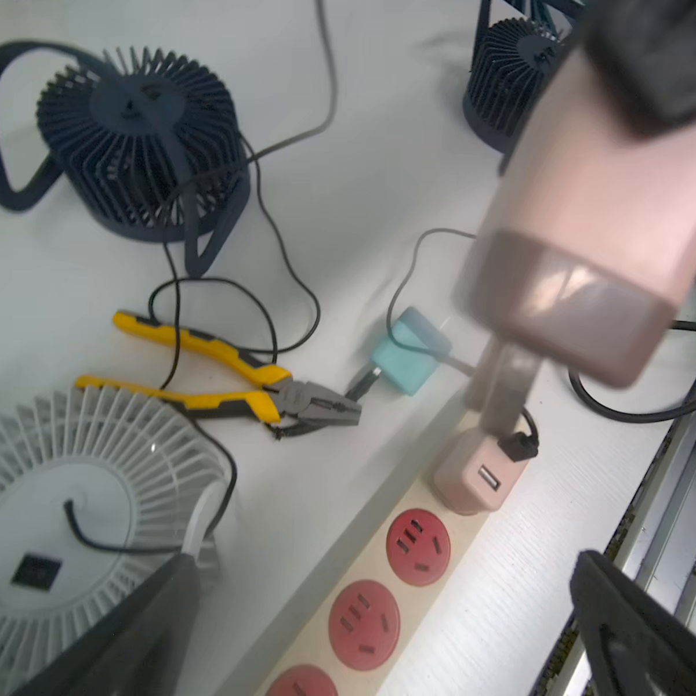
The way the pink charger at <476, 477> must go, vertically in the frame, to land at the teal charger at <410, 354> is up.
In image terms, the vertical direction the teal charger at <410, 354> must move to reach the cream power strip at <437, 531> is down.
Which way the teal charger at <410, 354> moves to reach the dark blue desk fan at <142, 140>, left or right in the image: left.
